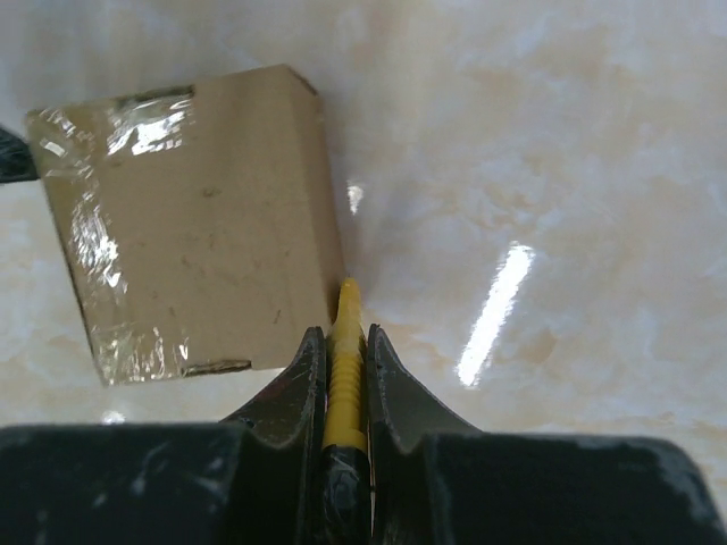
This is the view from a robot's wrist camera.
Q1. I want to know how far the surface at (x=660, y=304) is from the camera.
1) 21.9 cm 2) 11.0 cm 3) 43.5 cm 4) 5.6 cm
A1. 1) 21.9 cm

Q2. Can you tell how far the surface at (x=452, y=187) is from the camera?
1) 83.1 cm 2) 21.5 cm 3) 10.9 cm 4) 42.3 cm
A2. 2) 21.5 cm

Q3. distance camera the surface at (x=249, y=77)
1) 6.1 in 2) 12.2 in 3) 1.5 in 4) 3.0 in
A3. 1) 6.1 in

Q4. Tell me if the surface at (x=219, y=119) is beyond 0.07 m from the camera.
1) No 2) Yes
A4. 2) Yes

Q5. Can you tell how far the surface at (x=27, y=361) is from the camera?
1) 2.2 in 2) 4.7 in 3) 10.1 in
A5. 3) 10.1 in

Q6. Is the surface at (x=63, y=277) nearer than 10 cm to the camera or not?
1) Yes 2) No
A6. 2) No

